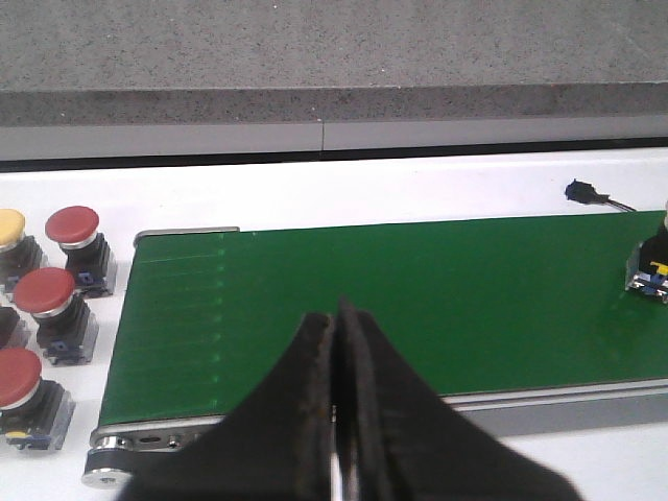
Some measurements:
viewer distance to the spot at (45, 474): 0.344 meters.
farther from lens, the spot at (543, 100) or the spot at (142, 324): The spot at (543, 100).
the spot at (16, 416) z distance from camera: 0.320 meters.
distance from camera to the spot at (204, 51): 0.550 meters.
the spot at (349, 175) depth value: 0.569 meters.
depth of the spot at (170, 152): 0.561 meters.
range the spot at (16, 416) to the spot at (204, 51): 0.386 meters.
